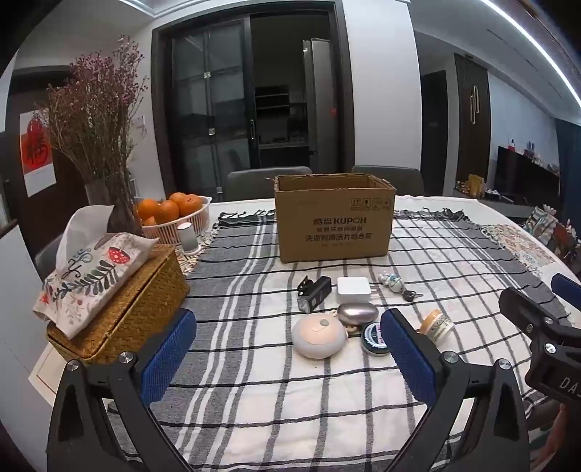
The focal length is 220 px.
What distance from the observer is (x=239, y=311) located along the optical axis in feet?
1.127

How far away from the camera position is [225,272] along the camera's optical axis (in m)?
0.440

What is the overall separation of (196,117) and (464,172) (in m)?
3.141

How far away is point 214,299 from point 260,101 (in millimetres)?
2327

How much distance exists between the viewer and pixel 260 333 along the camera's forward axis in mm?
303

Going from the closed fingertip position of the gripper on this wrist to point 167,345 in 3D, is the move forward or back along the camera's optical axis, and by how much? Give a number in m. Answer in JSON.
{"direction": "back", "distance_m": 0.054}

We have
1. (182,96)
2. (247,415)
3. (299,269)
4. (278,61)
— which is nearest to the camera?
(247,415)

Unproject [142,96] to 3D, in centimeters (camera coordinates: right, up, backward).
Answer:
(-119.7, 124.2, -122.4)

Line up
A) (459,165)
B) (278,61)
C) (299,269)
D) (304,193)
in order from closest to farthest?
(304,193) < (299,269) < (278,61) < (459,165)

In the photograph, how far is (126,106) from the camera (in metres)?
0.320

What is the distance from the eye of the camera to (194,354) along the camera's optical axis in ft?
0.874

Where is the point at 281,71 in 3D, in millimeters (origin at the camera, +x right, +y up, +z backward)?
(-63, 1843, -1811)

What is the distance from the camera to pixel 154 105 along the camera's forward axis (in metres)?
1.284

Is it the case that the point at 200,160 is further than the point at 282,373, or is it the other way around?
the point at 200,160

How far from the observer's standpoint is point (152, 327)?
0.866 feet

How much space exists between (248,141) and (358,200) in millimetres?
1466

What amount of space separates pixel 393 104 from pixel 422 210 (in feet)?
3.799

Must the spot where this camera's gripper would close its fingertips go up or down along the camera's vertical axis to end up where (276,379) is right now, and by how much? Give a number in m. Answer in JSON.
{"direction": "down", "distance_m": 0.125}

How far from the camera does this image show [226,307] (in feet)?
1.150

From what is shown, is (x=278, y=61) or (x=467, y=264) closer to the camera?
(x=467, y=264)

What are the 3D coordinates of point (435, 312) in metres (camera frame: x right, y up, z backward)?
(0.206, -0.091, -0.253)

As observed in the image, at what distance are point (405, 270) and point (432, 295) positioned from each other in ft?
0.277

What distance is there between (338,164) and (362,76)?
79.2cm

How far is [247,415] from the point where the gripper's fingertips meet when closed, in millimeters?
169

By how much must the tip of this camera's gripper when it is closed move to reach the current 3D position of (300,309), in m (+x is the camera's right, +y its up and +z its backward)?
(0.020, -0.062, -0.206)

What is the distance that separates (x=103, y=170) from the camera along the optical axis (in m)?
0.328

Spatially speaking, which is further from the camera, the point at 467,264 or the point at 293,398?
the point at 467,264
